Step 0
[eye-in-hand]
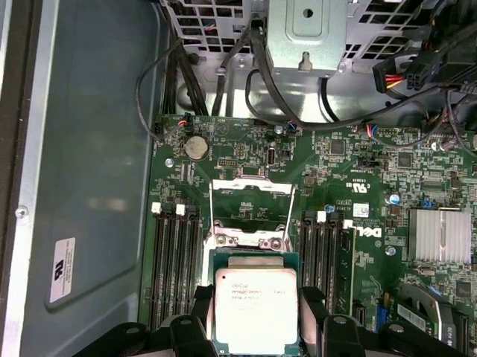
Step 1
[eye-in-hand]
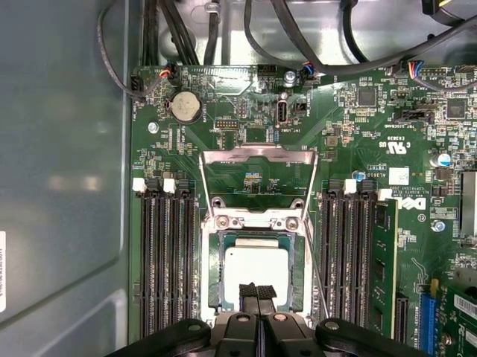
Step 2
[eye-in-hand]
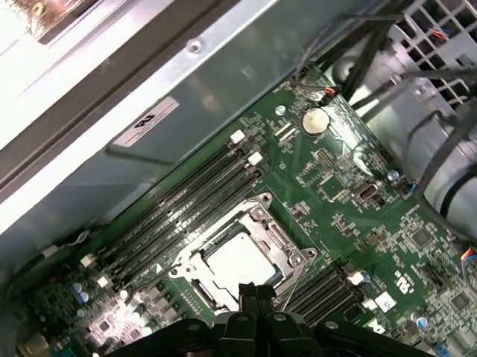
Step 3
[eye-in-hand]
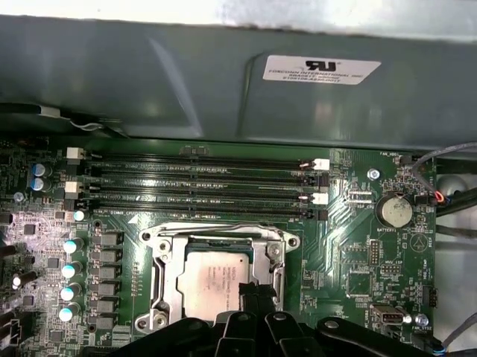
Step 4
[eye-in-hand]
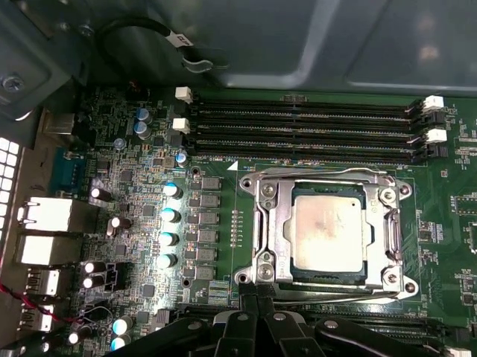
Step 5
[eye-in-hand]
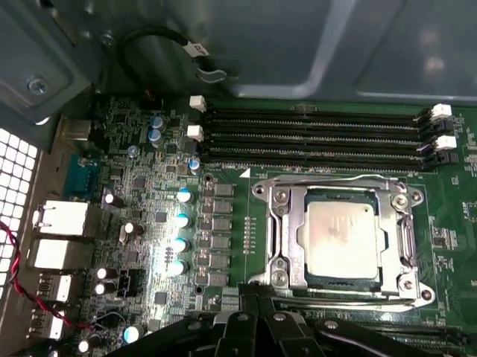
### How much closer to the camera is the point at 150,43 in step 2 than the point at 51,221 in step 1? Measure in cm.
5.0 centimetres

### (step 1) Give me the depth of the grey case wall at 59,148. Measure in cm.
~13.8 centimetres

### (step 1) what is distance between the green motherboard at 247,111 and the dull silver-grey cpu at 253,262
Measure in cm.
~10.3 centimetres

